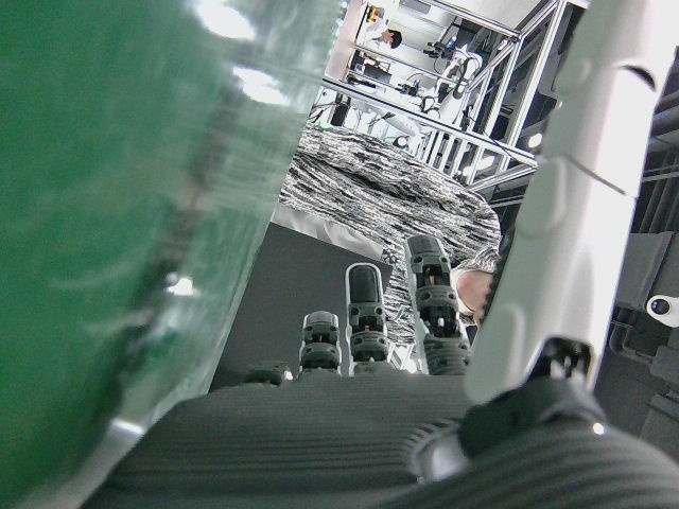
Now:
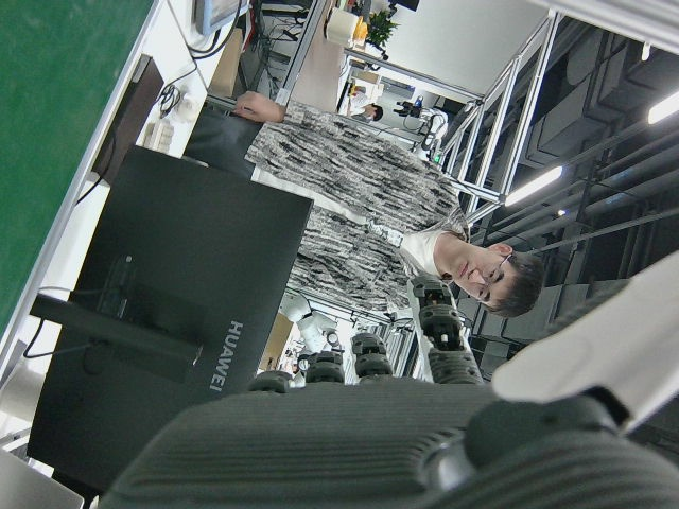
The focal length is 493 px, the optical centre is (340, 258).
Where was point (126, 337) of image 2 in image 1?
hidden
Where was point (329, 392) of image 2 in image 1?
on the gripper
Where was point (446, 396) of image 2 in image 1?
on the gripper
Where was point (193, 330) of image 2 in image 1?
hidden
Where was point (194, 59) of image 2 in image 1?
hidden
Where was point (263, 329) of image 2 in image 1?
hidden
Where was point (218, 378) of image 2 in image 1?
hidden
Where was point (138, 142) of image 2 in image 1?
hidden
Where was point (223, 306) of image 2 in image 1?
hidden
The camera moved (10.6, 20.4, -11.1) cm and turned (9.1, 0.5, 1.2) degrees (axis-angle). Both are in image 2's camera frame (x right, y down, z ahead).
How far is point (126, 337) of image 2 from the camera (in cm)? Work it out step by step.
Match in image 1: hidden, so can't triangulate
Depth ≈ 67.3 cm
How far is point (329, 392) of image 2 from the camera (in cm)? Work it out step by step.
Match in image 1: it moves with the camera, so can't triangulate
Depth ≈ 12.2 cm
